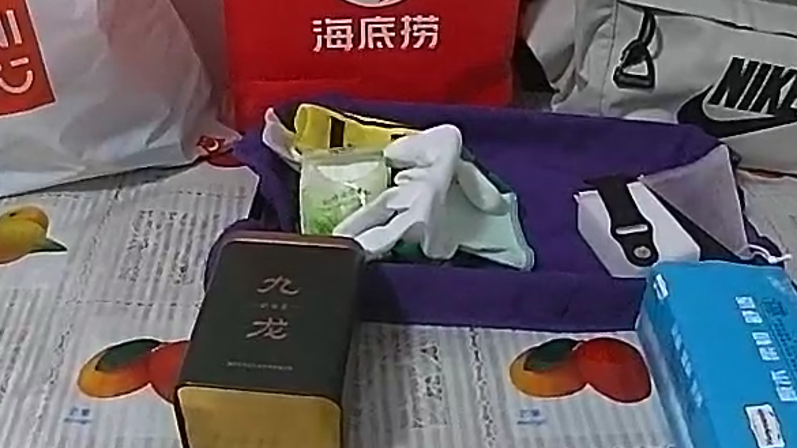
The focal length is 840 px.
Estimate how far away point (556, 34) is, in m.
0.648
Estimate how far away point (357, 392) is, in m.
0.454
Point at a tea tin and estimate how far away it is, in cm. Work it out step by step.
Location: (273, 354)
Edges: (188, 343), (347, 361)
Size in pixels = sqrt((347 - 188)^2 + (361 - 343)^2) = 160 px
Physical size ≈ 7.7 cm
Distance = focal length * physical size / size in pixels = 840 * 7.7 / 160 = 40.4 cm
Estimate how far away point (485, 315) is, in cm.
49.3
